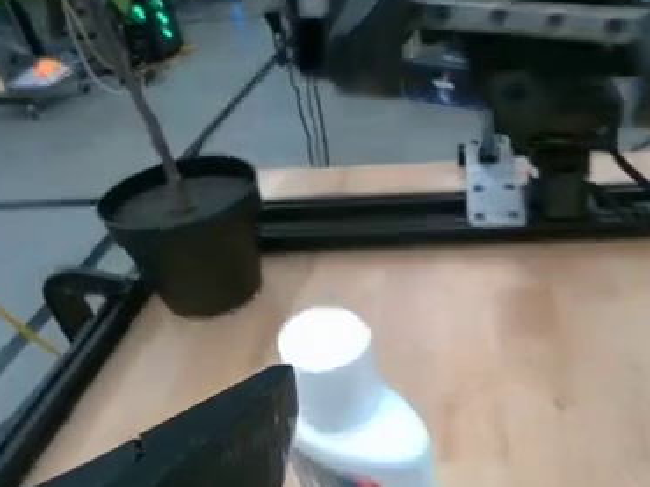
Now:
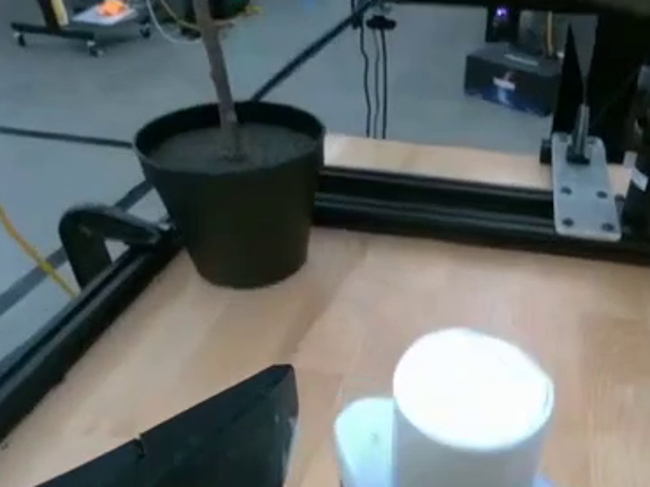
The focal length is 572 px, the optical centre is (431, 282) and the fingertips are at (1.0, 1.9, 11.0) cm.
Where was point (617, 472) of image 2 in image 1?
[525, 410]
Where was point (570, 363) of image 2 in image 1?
[489, 331]
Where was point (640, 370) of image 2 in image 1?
[544, 327]
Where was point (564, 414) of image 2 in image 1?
[486, 372]
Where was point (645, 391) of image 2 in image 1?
[549, 344]
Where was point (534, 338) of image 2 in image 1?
[460, 317]
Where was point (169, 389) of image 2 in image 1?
[158, 413]
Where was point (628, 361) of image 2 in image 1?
[535, 322]
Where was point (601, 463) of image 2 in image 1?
[515, 406]
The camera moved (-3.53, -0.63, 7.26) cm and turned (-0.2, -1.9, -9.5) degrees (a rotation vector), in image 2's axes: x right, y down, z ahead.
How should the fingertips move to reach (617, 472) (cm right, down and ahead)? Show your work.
Same point in image 1: (525, 410)
Lens distortion: small
Corrected for the turn = (525, 410) rotated by (0.2, 1.9, 9.5) degrees = (522, 424)
Parallax in x = 522 − 617 = -95 px
Pixels from centre = 522 − 431 = 91 px
Depth = (focal length × move right − pixels from centre × move ahead) ÷ parallax = (572 × (-3.53) − 91 × 7.26) ÷ (-95) = (-2019.16 − 660.66) ÷ (-95) = -2679.82 ÷ (-95) = 28.2 cm
Right of the camera = (x − centre x) × depth ÷ focal length = (617 − 431) × 28.2 ÷ 572 = 9.2 cm
Down from the camera = (y − centre y) × depth ÷ focal length = (472 − 282) × 28.2 ÷ 572 = 9.4 cm
Offset = (right, down, depth) − fingertips = (9.2, 9.4, 28.2) − (1.0, 1.9, 11.0) = (8.2, 7.5, 17.2) cm
Would the fingertips close on that exact spot? no
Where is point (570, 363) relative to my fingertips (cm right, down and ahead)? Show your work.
Same point in image 1: (489, 331)
Lens distortion: small
Corrected for the turn = (489, 331) rotated by (0.2, 1.9, 9.5) degrees = (499, 340)
Parallax in x = 499 − 570 = -71 px
Pixels from centre = 499 − 431 = 68 px
Depth = (focal length × move right − pixels from centre × move ahead) ÷ parallax = (572 × (-3.53) − 68 × 7.26) ÷ (-71) = (-2019.16 − 493.68) ÷ (-71) = -2512.84 ÷ (-71) = 35.4 cm
Right of the camera = (x − centre x) × depth ÷ focal length = (570 − 431) × 35.4 ÷ 572 = 8.6 cm
Down from the camera = (y − centre y) × depth ÷ focal length = (363 − 282) × 35.4 ÷ 572 = 5.0 cm
Offset = (right, down, depth) − fingertips = (8.6, 5.0, 35.4) − (1.0, 1.9, 11.0) = (7.6, 3.1, 24.4) cm
Would the fingertips close on that exact spot? no
